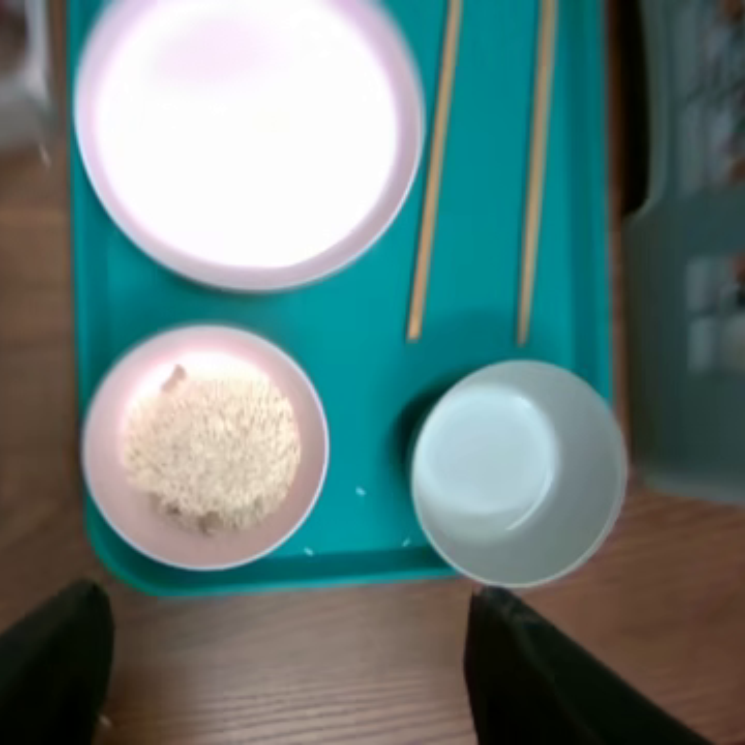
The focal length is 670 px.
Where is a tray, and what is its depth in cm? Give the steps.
Pixel: (334, 321)
Edge pixels: (77, 311), (608, 284)
Apparent span = sqrt((608 - 77)**2 + (311 - 284)**2) = 532 px
True span ~ 30.6 cm
Distance from the camera = focal length * true span / apparent span = 670 * 30.6 / 532 = 38.5 cm
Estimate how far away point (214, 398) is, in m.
0.36
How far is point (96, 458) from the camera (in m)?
0.33
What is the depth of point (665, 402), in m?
0.39
